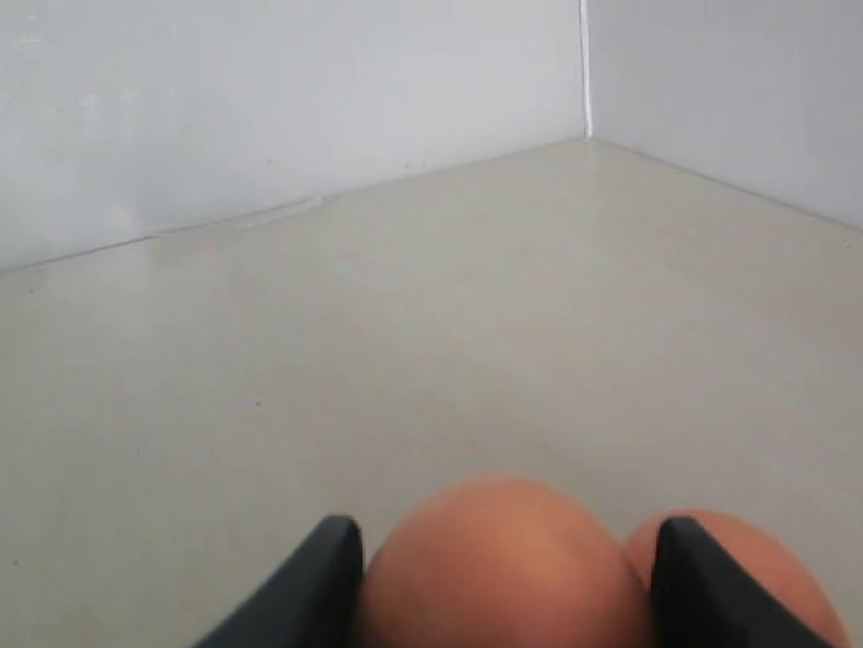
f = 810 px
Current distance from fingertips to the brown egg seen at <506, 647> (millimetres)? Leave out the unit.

31

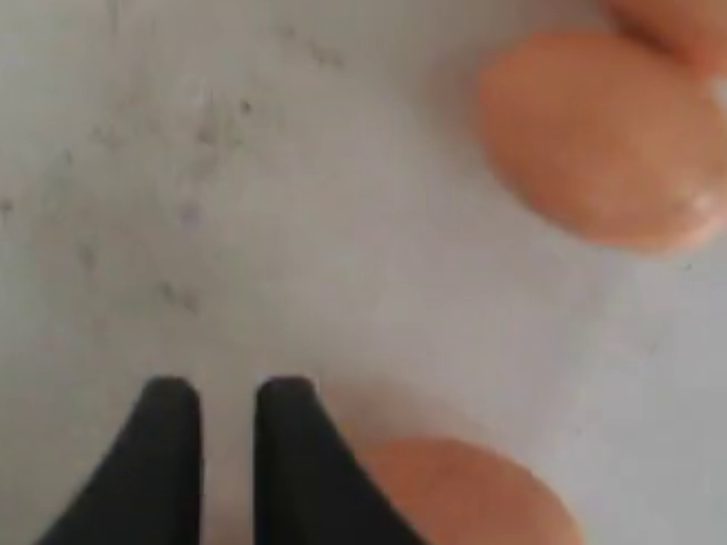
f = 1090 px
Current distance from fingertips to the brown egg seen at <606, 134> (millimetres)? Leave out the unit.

123

